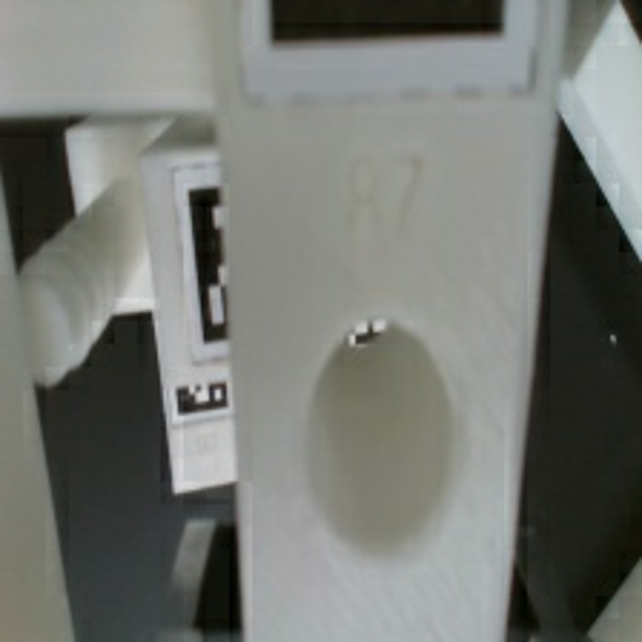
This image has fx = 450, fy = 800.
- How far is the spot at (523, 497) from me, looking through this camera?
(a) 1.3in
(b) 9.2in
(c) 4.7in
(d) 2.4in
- (b) 9.2in
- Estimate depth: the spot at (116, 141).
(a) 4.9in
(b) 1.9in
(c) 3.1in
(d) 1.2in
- (a) 4.9in
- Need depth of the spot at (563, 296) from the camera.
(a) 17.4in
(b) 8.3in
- (b) 8.3in
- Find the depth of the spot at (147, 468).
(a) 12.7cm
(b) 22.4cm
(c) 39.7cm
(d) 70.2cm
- (b) 22.4cm
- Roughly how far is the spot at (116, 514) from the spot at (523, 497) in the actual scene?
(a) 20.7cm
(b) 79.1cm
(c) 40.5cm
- (a) 20.7cm
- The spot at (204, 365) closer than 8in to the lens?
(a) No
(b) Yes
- (b) Yes
